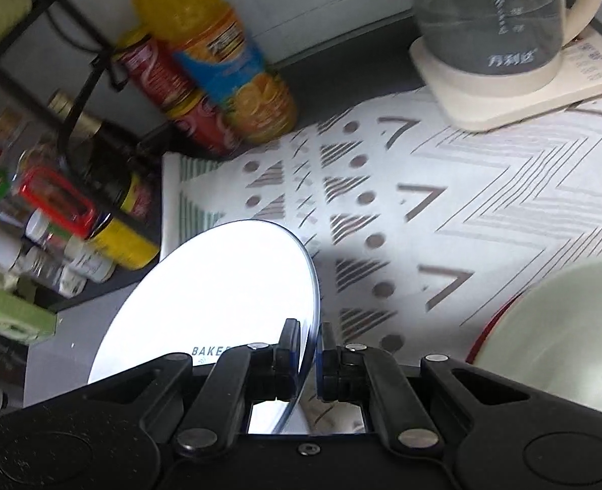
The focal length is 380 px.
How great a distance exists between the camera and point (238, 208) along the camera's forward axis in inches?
16.09

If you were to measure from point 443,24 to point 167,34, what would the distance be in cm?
25.4

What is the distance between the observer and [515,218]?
0.866 feet

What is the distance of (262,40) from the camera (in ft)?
1.344

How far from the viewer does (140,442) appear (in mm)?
53

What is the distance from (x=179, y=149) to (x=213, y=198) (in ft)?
0.287

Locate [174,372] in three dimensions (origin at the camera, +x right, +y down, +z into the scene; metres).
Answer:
(-0.030, 0.030, 0.081)

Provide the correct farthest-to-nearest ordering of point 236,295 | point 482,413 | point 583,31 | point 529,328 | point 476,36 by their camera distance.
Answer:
point 583,31 > point 476,36 > point 236,295 > point 529,328 > point 482,413

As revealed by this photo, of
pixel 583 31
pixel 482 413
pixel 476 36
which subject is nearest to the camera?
pixel 482 413

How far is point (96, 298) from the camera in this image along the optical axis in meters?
0.474

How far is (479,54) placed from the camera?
26.0 centimetres

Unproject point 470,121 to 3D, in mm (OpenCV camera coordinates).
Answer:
(152, -111, 301)

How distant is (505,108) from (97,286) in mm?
523

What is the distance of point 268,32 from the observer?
0.401m

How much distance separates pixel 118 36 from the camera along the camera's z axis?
1.177 ft

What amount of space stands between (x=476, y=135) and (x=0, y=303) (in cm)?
64.2

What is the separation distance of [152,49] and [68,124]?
128 mm

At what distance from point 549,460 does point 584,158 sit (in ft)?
1.023

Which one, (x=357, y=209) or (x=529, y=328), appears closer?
(x=529, y=328)

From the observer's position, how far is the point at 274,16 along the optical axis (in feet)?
1.259

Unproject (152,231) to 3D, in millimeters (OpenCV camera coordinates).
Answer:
(-154, -14, 369)

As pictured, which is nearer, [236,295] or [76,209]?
[236,295]

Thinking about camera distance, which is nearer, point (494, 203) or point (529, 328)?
point (529, 328)
